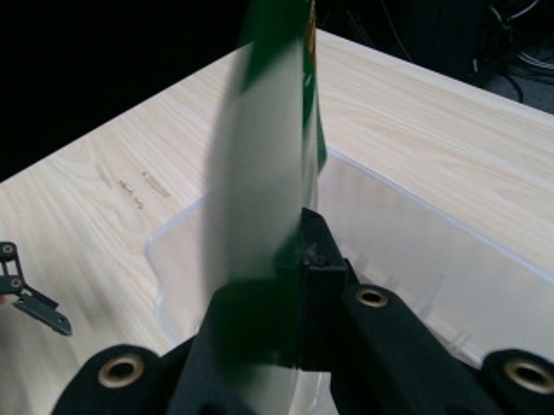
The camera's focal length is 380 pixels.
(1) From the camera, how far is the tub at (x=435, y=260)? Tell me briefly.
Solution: 21.9 centimeters from the camera.
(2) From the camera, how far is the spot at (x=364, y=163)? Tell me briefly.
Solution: 35.2 centimeters from the camera.
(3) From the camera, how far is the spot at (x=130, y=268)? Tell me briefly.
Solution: 30.4 centimeters from the camera.
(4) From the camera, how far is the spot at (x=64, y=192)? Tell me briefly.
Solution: 37.2 centimeters from the camera.
